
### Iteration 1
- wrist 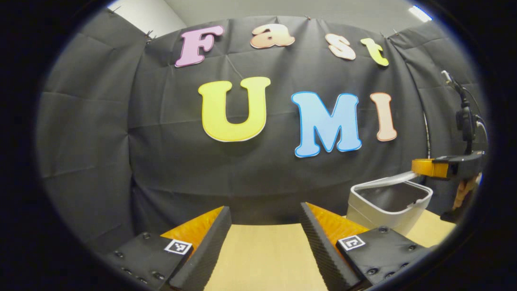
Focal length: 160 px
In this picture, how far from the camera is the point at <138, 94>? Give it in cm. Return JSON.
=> {"result_cm": 64.1}

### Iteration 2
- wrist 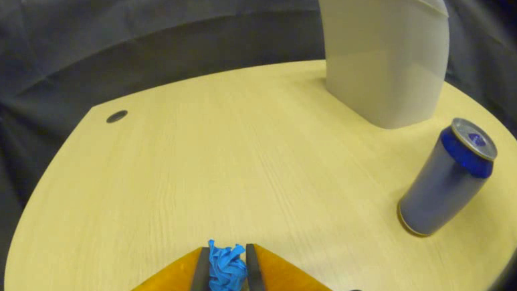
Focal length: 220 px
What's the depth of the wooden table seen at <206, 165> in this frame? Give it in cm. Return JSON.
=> {"result_cm": 27.2}

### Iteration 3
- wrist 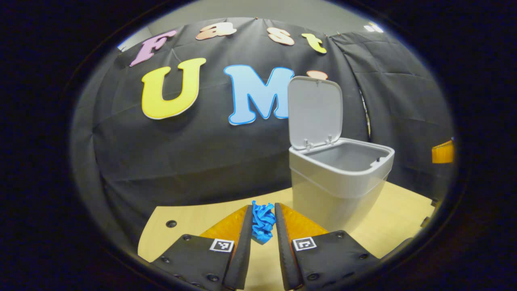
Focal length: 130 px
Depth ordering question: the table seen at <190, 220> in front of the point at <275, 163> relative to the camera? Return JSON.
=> {"result": true}
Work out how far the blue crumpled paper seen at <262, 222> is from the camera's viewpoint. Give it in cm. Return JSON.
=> {"result_cm": 11.8}

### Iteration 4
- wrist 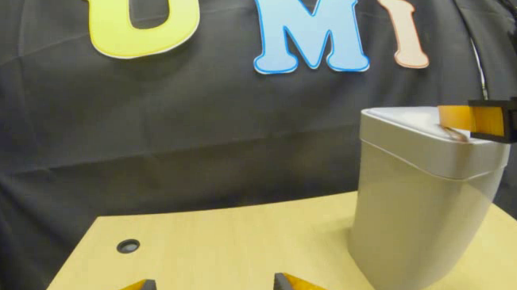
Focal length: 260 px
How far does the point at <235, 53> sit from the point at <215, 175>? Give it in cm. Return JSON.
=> {"result_cm": 36.3}
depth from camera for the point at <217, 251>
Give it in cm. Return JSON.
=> {"result_cm": 47.4}
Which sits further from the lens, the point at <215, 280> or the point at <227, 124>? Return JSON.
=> {"result": "point at <227, 124>"}
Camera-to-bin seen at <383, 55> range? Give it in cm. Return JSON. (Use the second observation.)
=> {"result_cm": 25.7}
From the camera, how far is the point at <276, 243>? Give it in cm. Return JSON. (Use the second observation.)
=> {"result_cm": 17.8}
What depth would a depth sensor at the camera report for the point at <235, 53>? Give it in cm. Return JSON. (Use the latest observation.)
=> {"result_cm": 59.4}
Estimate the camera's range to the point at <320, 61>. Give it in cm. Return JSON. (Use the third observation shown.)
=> {"result_cm": 60.4}
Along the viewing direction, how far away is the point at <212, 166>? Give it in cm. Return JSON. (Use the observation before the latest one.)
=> {"result_cm": 53.7}
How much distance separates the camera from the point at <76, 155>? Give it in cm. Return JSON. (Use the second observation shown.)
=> {"result_cm": 30.5}
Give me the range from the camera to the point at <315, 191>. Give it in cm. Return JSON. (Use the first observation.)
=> {"result_cm": 66.7}
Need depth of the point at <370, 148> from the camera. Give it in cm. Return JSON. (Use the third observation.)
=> {"result_cm": 26.4}
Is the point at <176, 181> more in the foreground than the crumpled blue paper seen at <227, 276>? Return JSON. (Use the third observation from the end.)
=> {"result": false}
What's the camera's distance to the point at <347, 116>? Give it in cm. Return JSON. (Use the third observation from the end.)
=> {"result_cm": 35.7}
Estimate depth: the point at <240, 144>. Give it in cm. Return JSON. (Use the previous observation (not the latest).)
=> {"result_cm": 55.8}
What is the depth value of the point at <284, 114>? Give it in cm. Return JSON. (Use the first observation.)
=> {"result_cm": 64.6}
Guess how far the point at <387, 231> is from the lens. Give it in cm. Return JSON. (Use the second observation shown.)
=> {"result_cm": 17.7}
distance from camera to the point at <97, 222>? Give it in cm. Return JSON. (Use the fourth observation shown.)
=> {"result_cm": 56.7}
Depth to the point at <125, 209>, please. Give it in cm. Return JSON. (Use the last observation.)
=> {"result_cm": 63.0}
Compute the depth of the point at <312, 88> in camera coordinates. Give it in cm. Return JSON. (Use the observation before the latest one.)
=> {"result_cm": 29.6}
